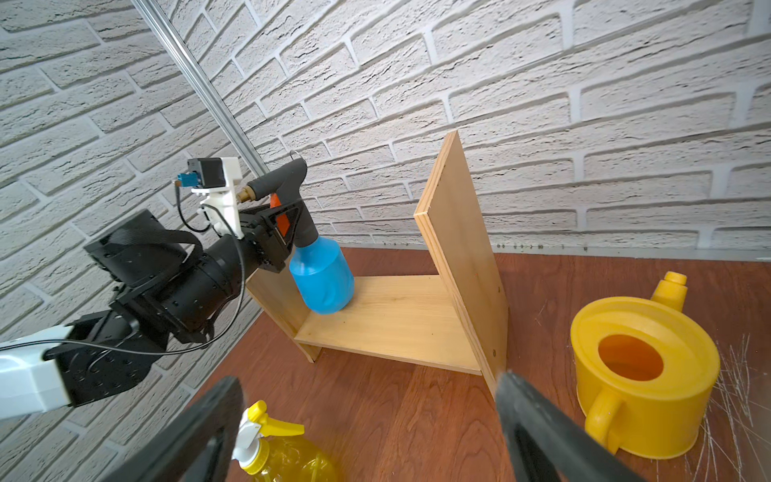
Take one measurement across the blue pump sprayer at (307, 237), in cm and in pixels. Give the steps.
Physical size ≈ 24.5 cm
Edge pixels: (271, 170), (344, 306)
Size in the image = √((344 − 271)² + (306 − 170)²) = 154 px
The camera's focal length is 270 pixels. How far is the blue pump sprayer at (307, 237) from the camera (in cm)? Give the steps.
Depth = focal length × physical size / size in the image = 270 × 24.5 / 154 = 43.0 cm
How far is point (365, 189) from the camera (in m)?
0.693
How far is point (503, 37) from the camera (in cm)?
37.2
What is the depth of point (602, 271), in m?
0.427
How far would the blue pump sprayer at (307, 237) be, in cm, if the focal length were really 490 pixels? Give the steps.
Depth = focal length × physical size / size in the image = 490 × 24.5 / 154 = 78.0 cm
